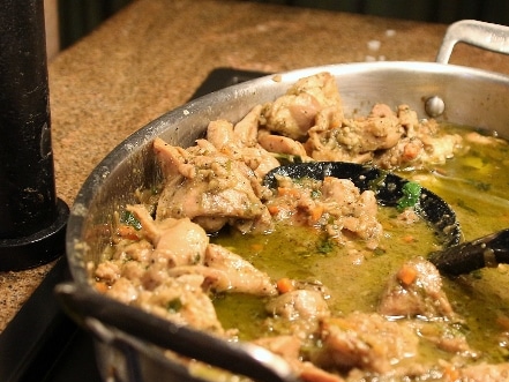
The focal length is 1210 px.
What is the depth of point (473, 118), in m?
0.84
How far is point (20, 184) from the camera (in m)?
0.65
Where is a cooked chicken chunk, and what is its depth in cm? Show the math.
Pixel: (209, 189)
Edge pixels: (156, 155), (270, 217)
Apparent span = √((270 − 156)² + (217 − 155)²) = 130 px
Physical span ≈ 7.3 cm
Depth = focal length × physical span ÷ apparent span = 1210 × 7.3 ÷ 130 = 67.9 cm
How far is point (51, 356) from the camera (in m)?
0.63
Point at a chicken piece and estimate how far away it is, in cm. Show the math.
Pixel: (329, 209)
Edge pixels: (277, 192), (381, 225)
Apparent span = √((381 − 277)² + (225 − 192)²) = 109 px
Physical span ≈ 6.4 cm
Depth = focal length × physical span ÷ apparent span = 1210 × 6.4 ÷ 109 = 71.0 cm
